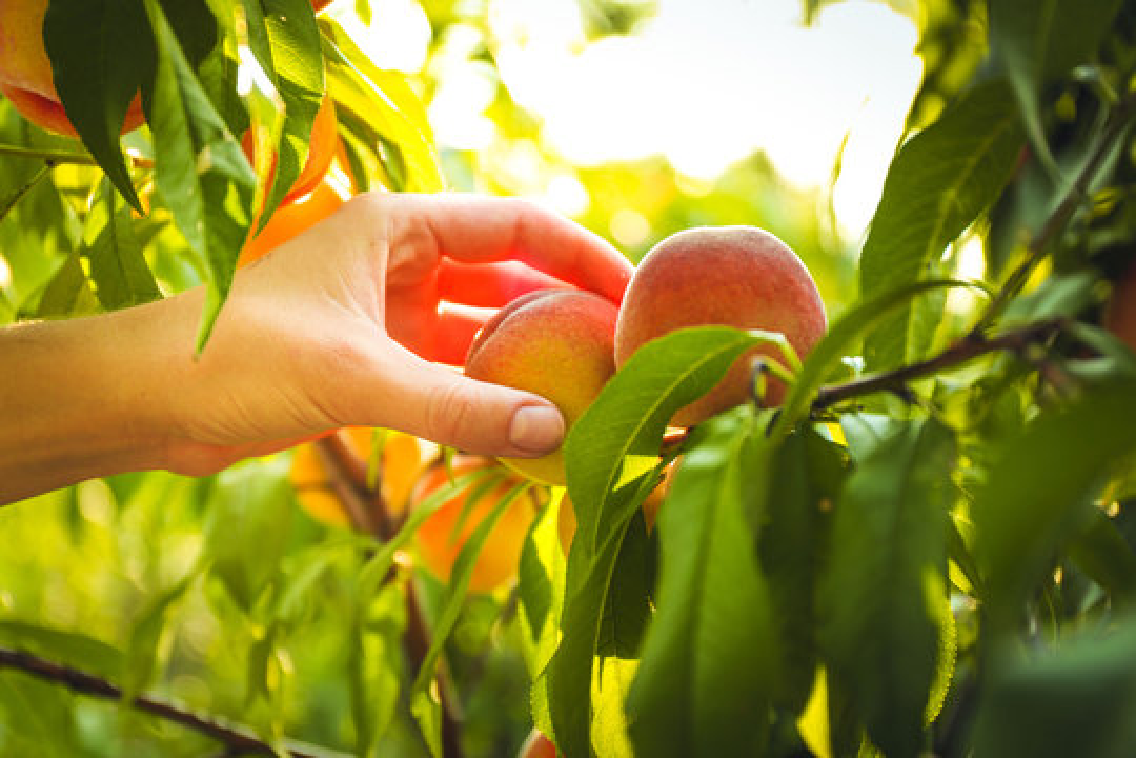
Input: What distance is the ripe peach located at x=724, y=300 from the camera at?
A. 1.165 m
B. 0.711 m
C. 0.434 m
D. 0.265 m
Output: C.
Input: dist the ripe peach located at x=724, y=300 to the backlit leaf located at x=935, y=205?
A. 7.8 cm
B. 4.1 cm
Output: A.
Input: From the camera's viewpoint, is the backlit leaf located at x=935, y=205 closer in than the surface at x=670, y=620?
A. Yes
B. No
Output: B.
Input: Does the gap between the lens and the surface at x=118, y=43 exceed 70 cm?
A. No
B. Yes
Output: A.
